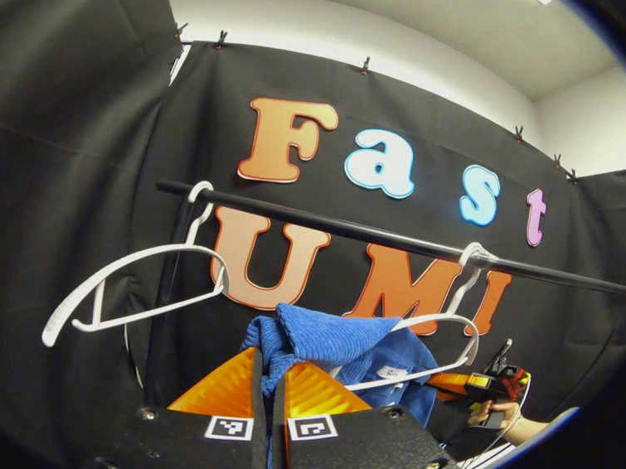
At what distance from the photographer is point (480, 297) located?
0.78 m

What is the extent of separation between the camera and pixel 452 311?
256mm

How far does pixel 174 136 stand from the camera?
71.1cm

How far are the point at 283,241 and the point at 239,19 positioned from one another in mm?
1089

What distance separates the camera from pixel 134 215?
0.70 meters

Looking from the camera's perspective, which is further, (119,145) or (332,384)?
(119,145)

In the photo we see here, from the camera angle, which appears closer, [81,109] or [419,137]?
[81,109]

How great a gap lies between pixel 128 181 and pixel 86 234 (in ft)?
0.79

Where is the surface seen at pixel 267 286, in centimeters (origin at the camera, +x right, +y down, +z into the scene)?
(-12.5, 16.7, 72.6)

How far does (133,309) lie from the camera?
0.71 metres

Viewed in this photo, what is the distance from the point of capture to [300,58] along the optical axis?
0.75 metres

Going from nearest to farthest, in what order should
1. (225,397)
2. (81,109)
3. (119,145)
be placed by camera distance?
(225,397)
(81,109)
(119,145)

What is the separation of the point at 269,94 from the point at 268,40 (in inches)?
14.63

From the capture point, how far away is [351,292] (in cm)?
73.9

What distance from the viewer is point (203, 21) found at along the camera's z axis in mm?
702

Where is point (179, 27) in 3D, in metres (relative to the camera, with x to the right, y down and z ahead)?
(-0.481, -0.923, 0.627)

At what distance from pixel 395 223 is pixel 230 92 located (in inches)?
27.56

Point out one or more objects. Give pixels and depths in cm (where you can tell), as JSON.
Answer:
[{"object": "black rail", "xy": [372, 235], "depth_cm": 26.9}, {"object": "blue garment", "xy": [323, 342]}, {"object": "white hanger", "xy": [447, 329]}]
